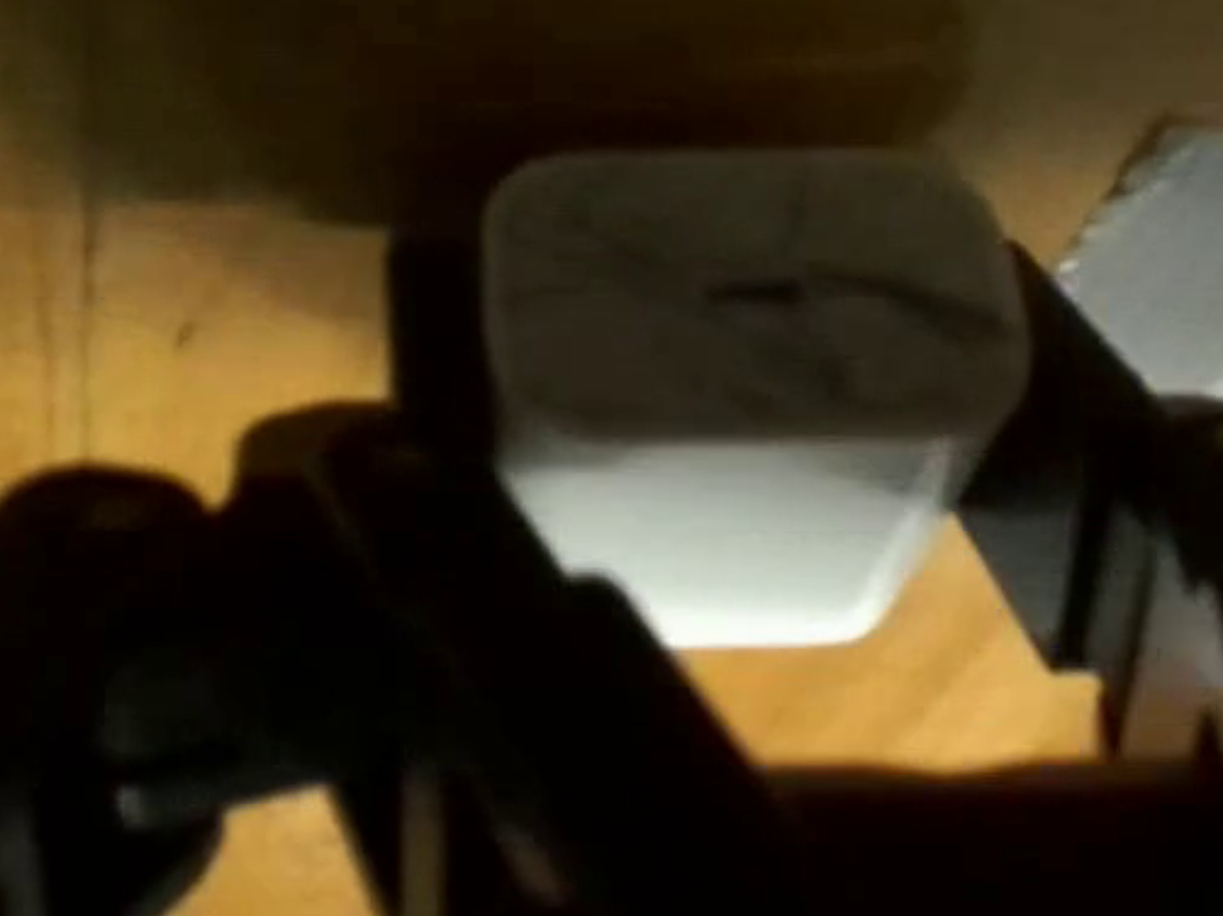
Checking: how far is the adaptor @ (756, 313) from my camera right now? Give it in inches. 5.3
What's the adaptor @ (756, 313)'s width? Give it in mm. 39
